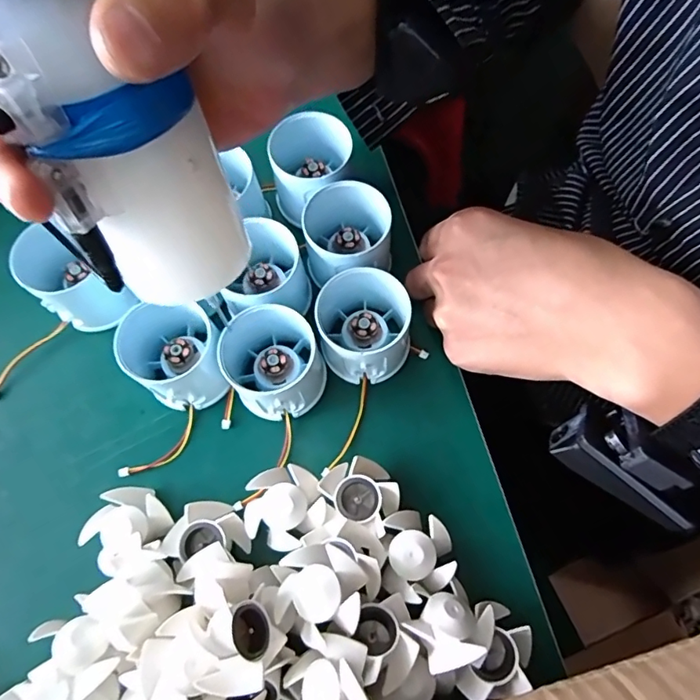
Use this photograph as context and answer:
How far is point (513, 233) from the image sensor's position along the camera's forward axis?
0.811 ft

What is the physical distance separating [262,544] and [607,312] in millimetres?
211

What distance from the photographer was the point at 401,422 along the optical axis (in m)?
0.301

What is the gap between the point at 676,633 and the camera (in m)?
0.526

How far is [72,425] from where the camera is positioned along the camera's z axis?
0.306 metres

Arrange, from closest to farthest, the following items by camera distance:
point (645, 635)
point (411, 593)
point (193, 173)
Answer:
point (193, 173) → point (411, 593) → point (645, 635)

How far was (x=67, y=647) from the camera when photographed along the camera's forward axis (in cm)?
23.9

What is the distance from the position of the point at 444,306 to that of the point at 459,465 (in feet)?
0.312

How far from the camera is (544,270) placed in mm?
236

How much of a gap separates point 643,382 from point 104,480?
291 mm

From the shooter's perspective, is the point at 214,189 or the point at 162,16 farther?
the point at 214,189

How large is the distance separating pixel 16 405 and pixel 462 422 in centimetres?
27.4

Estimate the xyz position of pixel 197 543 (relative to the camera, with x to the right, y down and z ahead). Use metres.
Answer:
(-0.082, 0.105, 0.271)

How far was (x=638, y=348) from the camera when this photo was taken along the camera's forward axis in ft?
0.718

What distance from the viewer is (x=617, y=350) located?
224mm

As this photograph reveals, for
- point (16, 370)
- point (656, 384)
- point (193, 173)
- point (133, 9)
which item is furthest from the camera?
point (16, 370)

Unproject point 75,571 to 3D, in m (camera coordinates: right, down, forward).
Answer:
(-0.155, 0.126, 0.285)

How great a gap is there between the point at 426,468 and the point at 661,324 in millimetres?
143

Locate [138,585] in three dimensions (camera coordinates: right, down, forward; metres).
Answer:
(-0.102, 0.113, 0.241)

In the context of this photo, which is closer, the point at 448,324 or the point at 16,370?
the point at 448,324

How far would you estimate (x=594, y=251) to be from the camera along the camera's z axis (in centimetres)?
23.2

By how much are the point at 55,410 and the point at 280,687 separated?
0.674 feet

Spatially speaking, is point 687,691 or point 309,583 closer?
point 687,691
